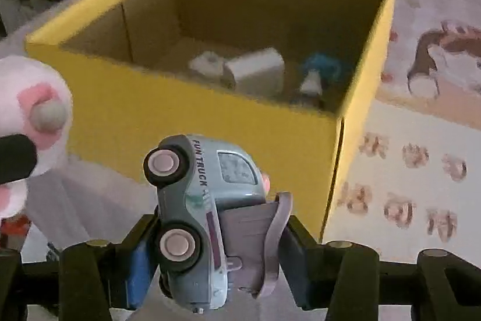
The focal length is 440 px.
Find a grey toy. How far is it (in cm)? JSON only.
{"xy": [221, 232], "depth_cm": 12.4}
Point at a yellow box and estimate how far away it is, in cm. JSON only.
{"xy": [124, 45], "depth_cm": 41.7}
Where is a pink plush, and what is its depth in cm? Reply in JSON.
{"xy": [14, 95], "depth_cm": 17.2}
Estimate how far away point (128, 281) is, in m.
0.098
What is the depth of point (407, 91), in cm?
41.5
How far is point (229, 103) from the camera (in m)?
0.240
